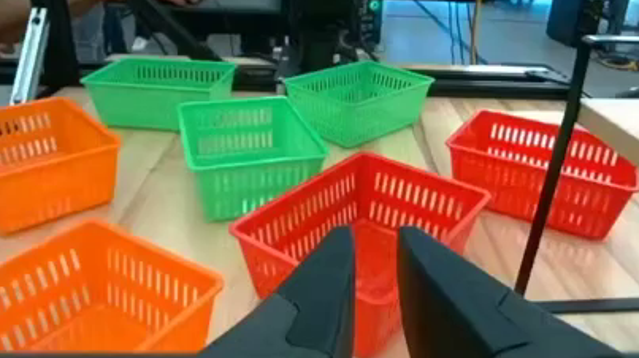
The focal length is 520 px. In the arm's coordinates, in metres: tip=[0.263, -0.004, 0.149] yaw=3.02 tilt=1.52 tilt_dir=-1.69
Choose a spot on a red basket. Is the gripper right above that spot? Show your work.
Red basket: at (373, 194)
Spot straight below the gripper: below the image
Gap right in the image ≈ 0.028 m
Gap up in the image ≈ 0.281 m
Image right, in the arm's axes = (cos(yaw), sin(yaw)) = (cos(3.02), sin(3.02)) = (-0.993, 0.121)
Image up, in the arm's axes = (-sin(yaw), cos(yaw)) = (-0.121, -0.993)
Move = gap right × image right + gap up × image up = 0.028 × (-0.993, 0.121) + 0.281 × (-0.121, -0.993) = (-0.062, -0.276) m
Target = tip + move = (0.263, -0.004) + (-0.062, -0.276) = (0.201, -0.280) m
Distance to move = √((-0.062)² + (-0.276)²) = 0.283 m
Lined up (within 0.02 m)? 0.283 ≥ 0.02, so no
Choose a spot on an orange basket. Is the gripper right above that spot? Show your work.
Orange basket: at (94, 293)
Spot straight below the gripper: below the image
Gap right in the image ≈ -0.151 m
Gap up in the image ≈ 0.165 m
Image right, in the arm's axes = (cos(yaw), sin(yaw)) = (cos(3.02), sin(3.02)) = (-0.993, 0.121)
Image up, in the arm's axes = (-sin(yaw), cos(yaw)) = (-0.121, -0.993)
Move = gap right × image right + gap up × image up = -0.151 × (-0.993, 0.121) + 0.165 × (-0.121, -0.993) = (0.130, -0.182) m
Target = tip + move = (0.263, -0.004) + (0.130, -0.182) = (0.393, -0.186) m
Distance to move = √(0.130² + (-0.182)²) = 0.224 m
Lined up (within 0.02 m)? 0.224 ≥ 0.02, so no
